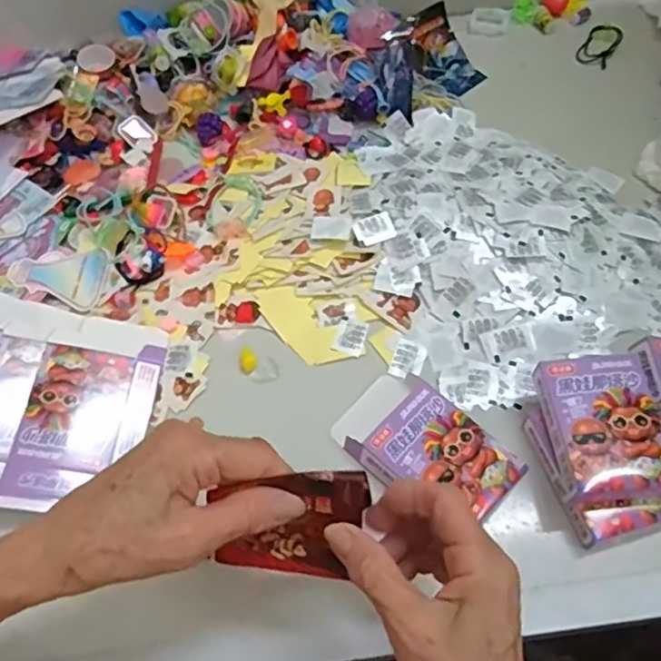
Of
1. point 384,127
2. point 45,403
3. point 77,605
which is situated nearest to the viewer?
point 77,605

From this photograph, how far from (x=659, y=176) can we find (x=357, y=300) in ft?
0.97

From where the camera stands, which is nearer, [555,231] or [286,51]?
[555,231]

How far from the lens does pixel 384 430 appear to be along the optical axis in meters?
0.41

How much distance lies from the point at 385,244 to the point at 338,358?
10.5cm

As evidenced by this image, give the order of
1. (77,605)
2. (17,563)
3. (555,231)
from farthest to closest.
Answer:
(555,231)
(77,605)
(17,563)

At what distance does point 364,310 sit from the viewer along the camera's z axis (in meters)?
0.48

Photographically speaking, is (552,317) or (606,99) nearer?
(552,317)

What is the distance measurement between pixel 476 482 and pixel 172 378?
23.3 centimetres

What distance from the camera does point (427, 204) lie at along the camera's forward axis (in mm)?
500

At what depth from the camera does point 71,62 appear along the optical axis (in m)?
0.60

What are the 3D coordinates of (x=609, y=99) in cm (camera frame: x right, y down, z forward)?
(28.2, -23.4, 60.4)

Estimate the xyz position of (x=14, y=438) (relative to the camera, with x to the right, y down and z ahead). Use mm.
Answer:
(-216, 73, 407)

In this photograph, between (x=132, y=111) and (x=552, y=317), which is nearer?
(x=552, y=317)

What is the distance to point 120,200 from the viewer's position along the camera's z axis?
0.52 metres

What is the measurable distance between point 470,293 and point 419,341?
0.180 ft

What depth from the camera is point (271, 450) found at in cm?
30.0

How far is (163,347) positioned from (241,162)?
194 millimetres

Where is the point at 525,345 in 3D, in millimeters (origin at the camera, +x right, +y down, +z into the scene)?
(148, 11, 453)

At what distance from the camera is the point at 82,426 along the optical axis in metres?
0.42

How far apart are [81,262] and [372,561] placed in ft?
1.21

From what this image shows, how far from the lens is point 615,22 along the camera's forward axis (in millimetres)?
650

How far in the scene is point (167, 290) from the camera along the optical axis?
49.5 centimetres
